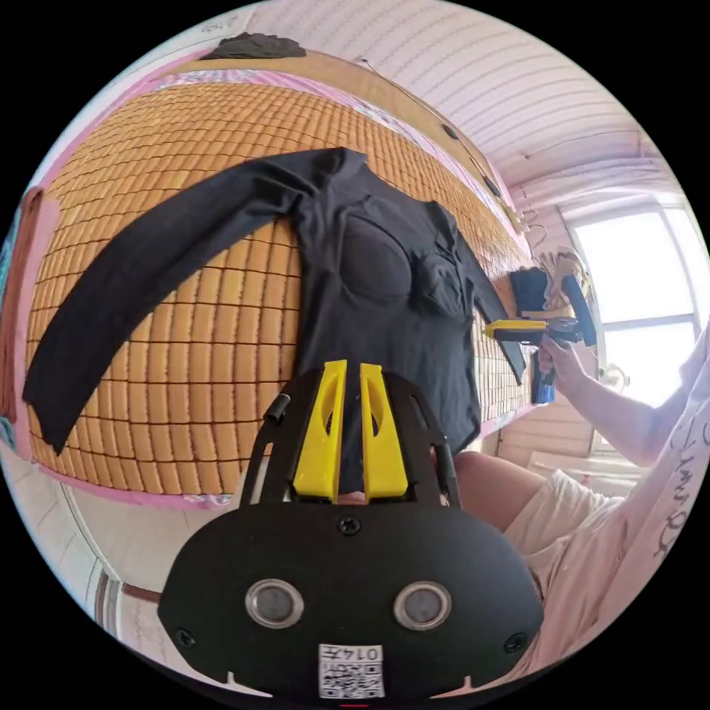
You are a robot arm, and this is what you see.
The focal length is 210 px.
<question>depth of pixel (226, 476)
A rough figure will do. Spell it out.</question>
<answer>Eighteen centimetres.</answer>
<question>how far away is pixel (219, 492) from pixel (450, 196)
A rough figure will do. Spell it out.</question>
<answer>Eighty-five centimetres.</answer>
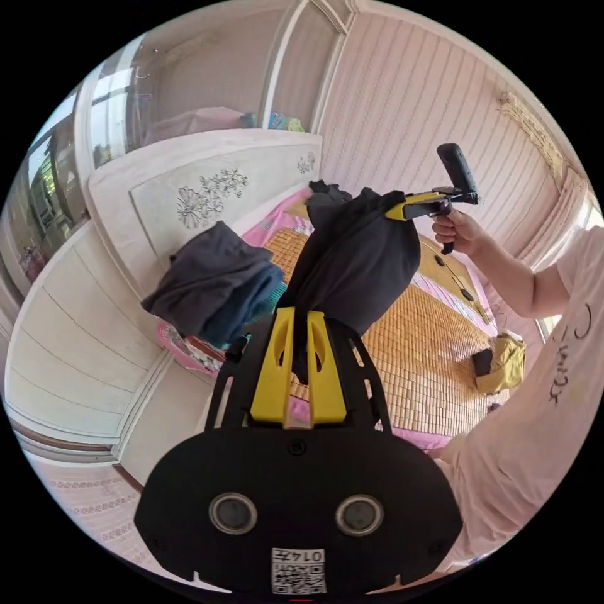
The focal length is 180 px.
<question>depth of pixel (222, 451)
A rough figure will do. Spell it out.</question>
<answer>Four centimetres.</answer>
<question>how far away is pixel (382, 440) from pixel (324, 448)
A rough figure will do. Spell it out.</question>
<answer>Two centimetres.</answer>
